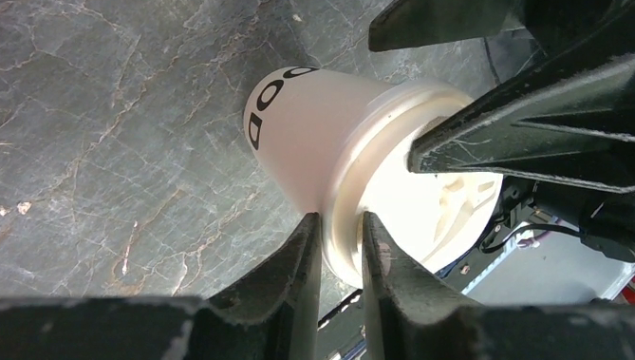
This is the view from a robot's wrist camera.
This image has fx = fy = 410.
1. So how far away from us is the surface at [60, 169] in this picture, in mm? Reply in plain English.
Close to 198 mm.
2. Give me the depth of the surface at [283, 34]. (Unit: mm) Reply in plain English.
The surface at [283, 34] sits about 225 mm away.
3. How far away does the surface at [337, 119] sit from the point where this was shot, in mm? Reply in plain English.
Looks like 153 mm.
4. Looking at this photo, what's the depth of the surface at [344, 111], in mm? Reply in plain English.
Maybe 153 mm.
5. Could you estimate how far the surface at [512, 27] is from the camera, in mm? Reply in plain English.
184 mm or so.
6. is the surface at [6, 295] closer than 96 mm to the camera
no
